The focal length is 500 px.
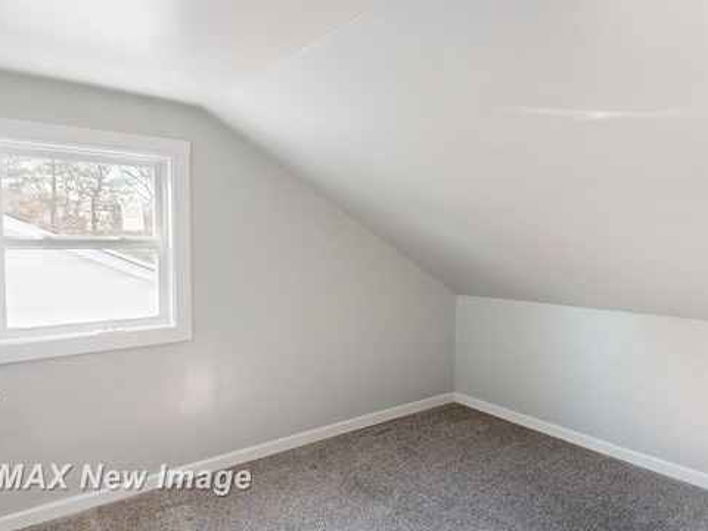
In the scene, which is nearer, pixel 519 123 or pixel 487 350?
pixel 519 123

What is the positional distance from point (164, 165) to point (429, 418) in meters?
2.66

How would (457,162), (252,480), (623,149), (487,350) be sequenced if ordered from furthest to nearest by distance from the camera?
(487,350) > (252,480) > (457,162) > (623,149)

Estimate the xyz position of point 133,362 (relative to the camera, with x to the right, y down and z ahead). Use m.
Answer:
(-1.21, 0.53, 2.82)

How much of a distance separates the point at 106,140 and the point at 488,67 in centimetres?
199

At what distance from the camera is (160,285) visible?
9.72 feet

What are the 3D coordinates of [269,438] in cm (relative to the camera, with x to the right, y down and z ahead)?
(-55, 114, 334)

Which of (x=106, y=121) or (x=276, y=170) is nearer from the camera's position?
(x=106, y=121)

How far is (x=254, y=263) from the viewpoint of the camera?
3.21m

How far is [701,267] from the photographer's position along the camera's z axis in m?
2.31

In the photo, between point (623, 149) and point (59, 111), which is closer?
point (623, 149)

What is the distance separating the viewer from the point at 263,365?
3.29 metres

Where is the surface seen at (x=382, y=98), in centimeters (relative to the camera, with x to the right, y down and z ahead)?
(12, -70, 209)

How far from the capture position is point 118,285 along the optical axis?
2.86 m

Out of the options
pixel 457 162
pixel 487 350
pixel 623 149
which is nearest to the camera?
pixel 623 149

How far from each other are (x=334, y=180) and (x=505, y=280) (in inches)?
55.6

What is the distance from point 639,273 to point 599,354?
0.92m

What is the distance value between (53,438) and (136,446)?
406 mm

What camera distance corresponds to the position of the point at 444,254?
3.56 metres

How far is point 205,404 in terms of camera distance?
3058 millimetres

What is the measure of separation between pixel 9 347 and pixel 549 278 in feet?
9.75

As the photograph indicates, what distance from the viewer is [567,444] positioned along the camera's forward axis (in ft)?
11.2

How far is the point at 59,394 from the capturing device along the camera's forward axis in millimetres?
2615
